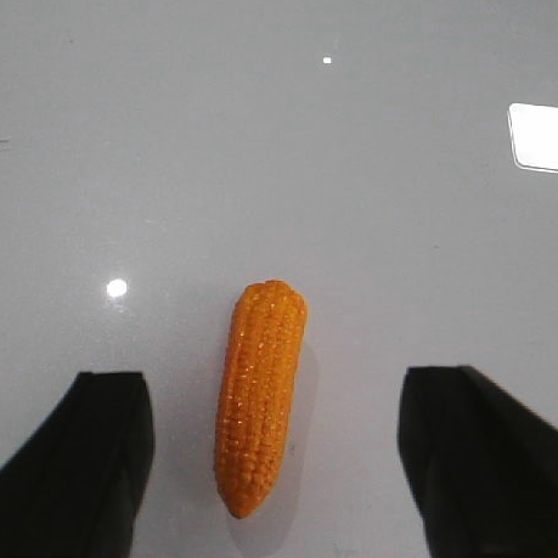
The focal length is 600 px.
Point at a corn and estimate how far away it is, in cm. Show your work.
Pixel: (259, 394)
Opposite edges: (236, 518), (276, 279)
Size in the image = sqrt((276 - 236)^2 + (518 - 279)^2) = 242 px
Actual size ≈ 13.8 cm
Depth = focal length * actual size / size in the image = 600 * 13.8 / 242 = 34.2 cm
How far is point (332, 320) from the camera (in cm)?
40.6
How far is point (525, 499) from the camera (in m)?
0.080
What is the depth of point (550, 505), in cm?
7.6
